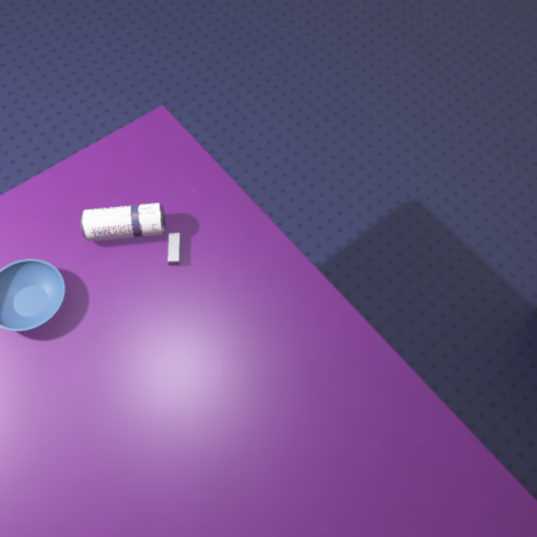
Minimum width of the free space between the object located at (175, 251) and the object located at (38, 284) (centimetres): 16.7 cm
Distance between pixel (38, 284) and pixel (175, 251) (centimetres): 22.7 cm
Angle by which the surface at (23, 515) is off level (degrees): 0°
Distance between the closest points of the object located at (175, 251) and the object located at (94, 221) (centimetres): 0.6 cm
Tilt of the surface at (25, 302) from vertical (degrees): 90°
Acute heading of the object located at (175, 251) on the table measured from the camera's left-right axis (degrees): 87°
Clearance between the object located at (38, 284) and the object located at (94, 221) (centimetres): 6.9 cm
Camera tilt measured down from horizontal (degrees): 64°
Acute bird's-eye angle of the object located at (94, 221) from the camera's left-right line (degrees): 8°
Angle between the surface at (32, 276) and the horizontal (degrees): 32°
